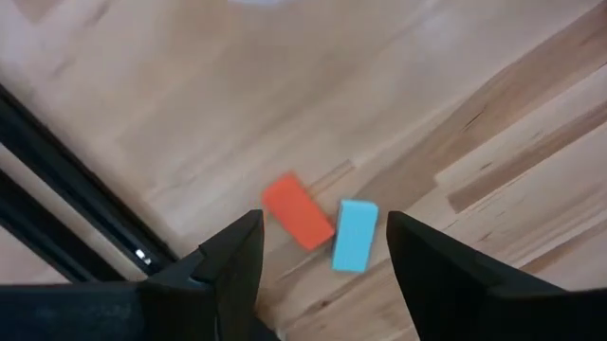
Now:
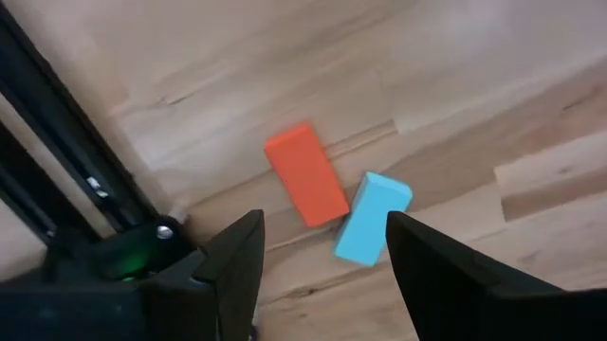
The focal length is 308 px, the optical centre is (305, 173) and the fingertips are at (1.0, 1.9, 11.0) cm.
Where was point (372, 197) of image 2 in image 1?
[349, 218]
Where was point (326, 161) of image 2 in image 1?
[310, 198]
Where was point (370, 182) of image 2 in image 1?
[345, 207]
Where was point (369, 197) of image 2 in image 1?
[347, 218]
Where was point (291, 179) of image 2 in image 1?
[286, 218]
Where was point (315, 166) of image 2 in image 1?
[302, 203]
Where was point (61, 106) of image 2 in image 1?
[108, 202]
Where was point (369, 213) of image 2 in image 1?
[350, 231]
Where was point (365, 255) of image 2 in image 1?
[357, 264]
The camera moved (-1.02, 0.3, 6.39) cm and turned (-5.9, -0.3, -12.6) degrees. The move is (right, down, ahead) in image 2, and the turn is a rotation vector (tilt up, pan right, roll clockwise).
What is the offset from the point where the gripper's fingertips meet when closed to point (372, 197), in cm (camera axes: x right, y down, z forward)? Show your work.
Same point in image 1: (349, 218)
Lens distortion: small
Corrected for the turn = (349, 218) rotated by (5.9, 0.3, 12.6) degrees = (343, 195)
Parallax in x = 343 - 372 = -29 px
Pixels from centre = 343 - 305 = 38 px
Depth = (focal length × move right - pixels from centre × move ahead) / parallax = (308 × (-1.02) - 38 × 6.39) / (-29) = (-314.16 - 242.82) / (-29) = -556.98 / (-29) = 19.2 cm
Right of the camera = (x - centre x) × depth / focal length = (372 - 305) × 19.2 / 308 = 4.2 cm
Down from the camera = (y - centre y) × depth / focal length = (197 - 173) × 19.2 / 308 = 1.5 cm
From the fingertips = (right, down, depth) - fingertips = (4.2, 1.5, 19.2) - (1.0, 1.9, 11.0) = (3.2, -0.4, 8.2) cm
Is that point where the fingertips would close? no
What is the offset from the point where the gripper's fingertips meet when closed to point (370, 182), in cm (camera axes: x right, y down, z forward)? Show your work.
Same point in image 1: (345, 207)
Lens distortion: small
Corrected for the turn = (345, 207) rotated by (5.9, 0.3, 12.6) degrees = (341, 183)
Parallax in x = 341 - 370 = -29 px
Pixels from centre = 341 - 305 = 36 px
Depth = (focal length × move right - pixels from centre × move ahead) / parallax = (308 × (-1.02) - 36 × 6.39) / (-29) = (-314.16 - 230.04) / (-29) = -544.2 / (-29) = 18.8 cm
Right of the camera = (x - centre x) × depth / focal length = (370 - 305) × 18.8 / 308 = 4.0 cm
Down from the camera = (y - centre y) × depth / focal length = (182 - 173) × 18.8 / 308 = 0.5 cm
From the fingertips = (right, down, depth) - fingertips = (4.0, 0.5, 18.8) - (1.0, 1.9, 11.0) = (3.0, -1.4, 7.8) cm
Is that point where the fingertips would close? no
